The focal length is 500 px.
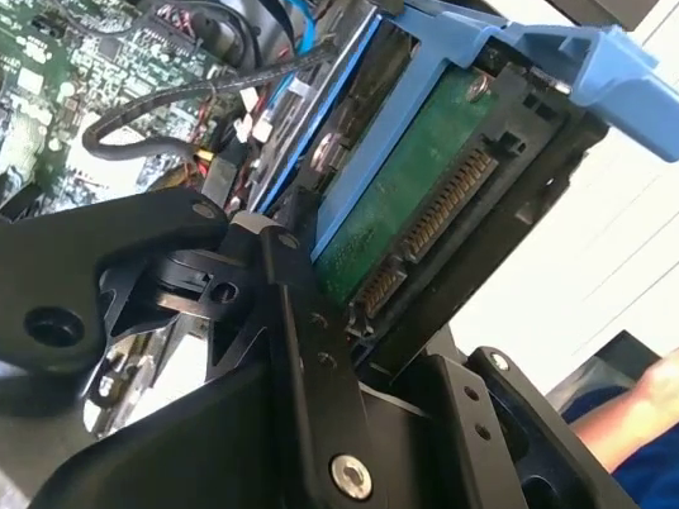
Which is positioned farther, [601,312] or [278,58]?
[601,312]

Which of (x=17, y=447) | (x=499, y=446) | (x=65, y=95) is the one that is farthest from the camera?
(x=65, y=95)

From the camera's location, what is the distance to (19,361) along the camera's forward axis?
0.060 meters

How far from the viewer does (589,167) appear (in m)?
0.370

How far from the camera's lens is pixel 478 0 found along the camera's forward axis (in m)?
0.169

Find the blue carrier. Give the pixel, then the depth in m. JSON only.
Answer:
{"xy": [571, 57], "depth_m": 0.088}

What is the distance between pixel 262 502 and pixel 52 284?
4.3cm

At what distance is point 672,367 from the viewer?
0.598 m

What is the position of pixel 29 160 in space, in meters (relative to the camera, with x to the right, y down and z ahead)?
(-0.213, -0.065, 0.332)

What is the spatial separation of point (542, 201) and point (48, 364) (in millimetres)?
85

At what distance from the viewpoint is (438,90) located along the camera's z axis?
11.3cm

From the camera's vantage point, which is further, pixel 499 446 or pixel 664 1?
pixel 664 1

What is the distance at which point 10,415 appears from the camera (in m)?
0.062

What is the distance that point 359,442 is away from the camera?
71mm

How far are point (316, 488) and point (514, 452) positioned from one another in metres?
0.063

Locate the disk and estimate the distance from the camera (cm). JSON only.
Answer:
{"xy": [418, 198], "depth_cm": 10.3}

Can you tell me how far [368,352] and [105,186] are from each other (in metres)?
0.293

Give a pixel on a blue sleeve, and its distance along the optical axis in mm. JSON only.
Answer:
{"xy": [660, 489], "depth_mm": 700}

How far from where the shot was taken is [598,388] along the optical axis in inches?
32.39

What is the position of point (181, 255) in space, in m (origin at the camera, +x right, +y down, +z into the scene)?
(-0.032, 0.000, 0.102)
